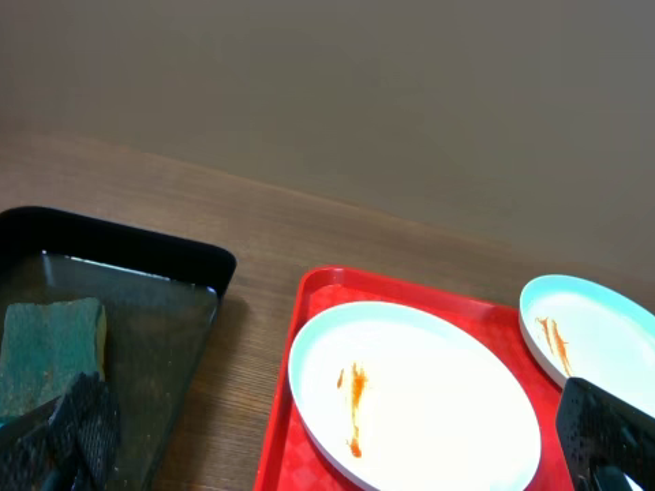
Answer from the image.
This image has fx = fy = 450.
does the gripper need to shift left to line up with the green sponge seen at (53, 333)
yep

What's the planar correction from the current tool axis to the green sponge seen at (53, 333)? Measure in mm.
171 mm left; 92 mm down

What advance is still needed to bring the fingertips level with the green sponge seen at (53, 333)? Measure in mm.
approximately 144 mm

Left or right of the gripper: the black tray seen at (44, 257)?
left

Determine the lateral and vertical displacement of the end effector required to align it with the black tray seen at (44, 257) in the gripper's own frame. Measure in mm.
244 mm left; 97 mm down

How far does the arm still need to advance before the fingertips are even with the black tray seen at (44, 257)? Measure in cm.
approximately 25.3 cm

